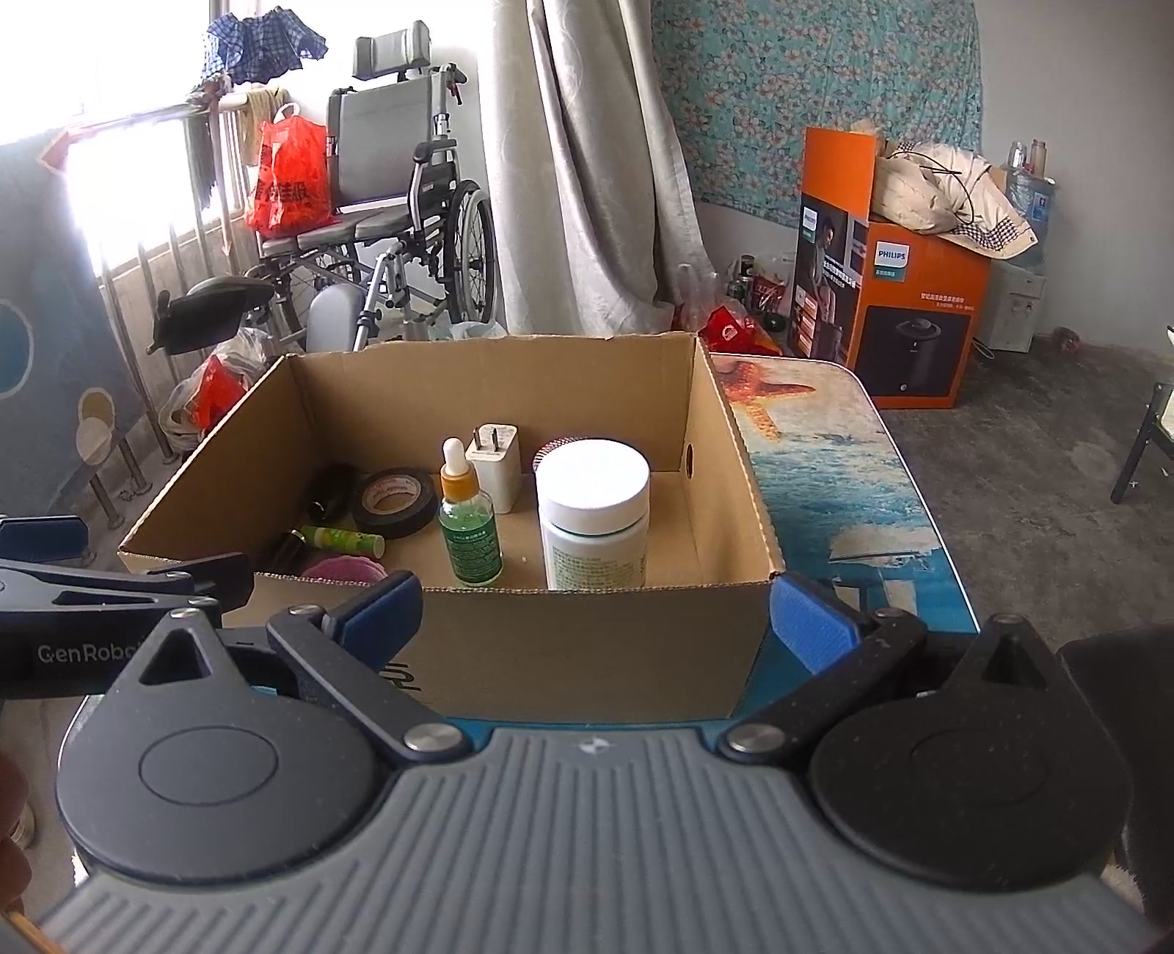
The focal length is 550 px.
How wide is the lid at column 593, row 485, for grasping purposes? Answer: 4.9cm.
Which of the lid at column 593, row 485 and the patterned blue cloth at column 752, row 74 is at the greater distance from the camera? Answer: The patterned blue cloth.
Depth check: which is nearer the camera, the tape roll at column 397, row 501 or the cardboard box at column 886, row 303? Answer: The tape roll.
